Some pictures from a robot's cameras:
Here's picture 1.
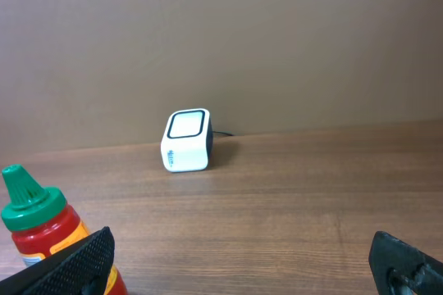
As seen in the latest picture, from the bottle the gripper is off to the right.
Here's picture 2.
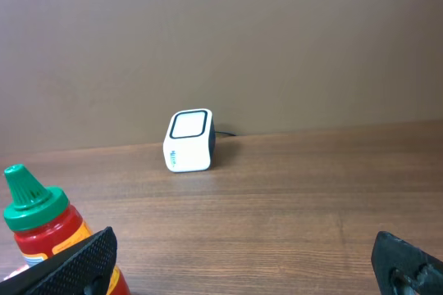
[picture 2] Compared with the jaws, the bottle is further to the left in the image.
